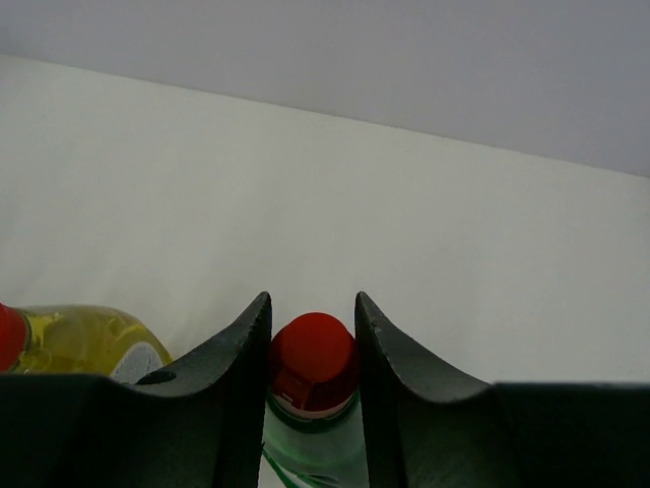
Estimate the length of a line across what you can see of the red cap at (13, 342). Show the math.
True span ≈ 1.8 cm
Opposite edges: (13, 310), (13, 364)
Span in pixels = 364 − 310 = 54 px
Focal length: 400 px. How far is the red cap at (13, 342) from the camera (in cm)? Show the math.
Depth = focal length × true span ÷ span in pixels = 400 × 1.8 ÷ 54 = 13.3 cm
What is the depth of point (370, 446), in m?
0.111
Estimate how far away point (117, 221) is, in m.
0.383
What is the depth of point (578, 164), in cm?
45.7
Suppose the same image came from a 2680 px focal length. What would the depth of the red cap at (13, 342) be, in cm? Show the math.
Depth = focal length × true span ÷ span in pixels = 2680 × 1.8 ÷ 54 = 89.3 cm
